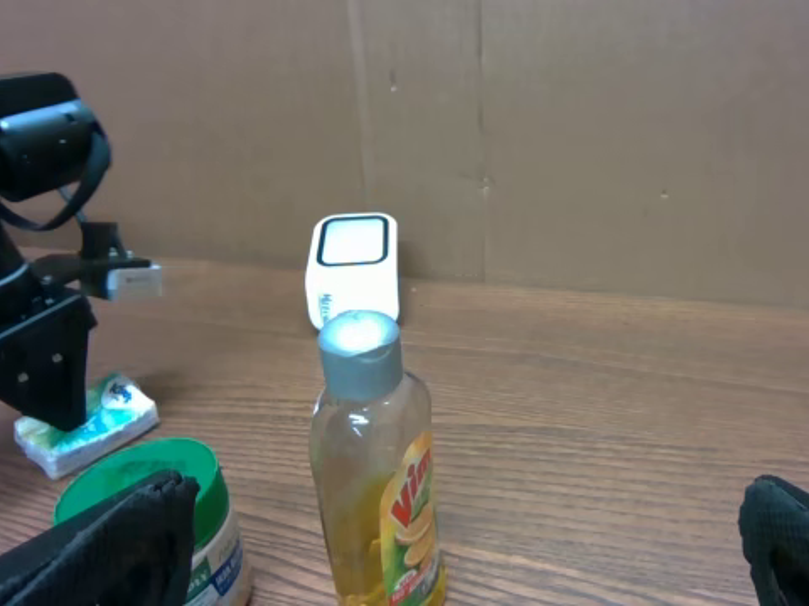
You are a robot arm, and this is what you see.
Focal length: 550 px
The left-right offset of the teal-and-white foil packet with respect to the end effector is 28 cm left.
Measured from the camera, the teal-and-white foil packet is 36 cm away.
Horizontally, the bottle cap seen at 359,334 is offset from the gripper to the left.
To be level with the bottle cap seen at 359,334, the gripper must still advance 11 cm.
